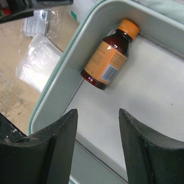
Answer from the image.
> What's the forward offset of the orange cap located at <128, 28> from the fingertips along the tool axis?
About 11.5 cm along the axis.
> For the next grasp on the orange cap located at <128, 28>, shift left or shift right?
That's right.
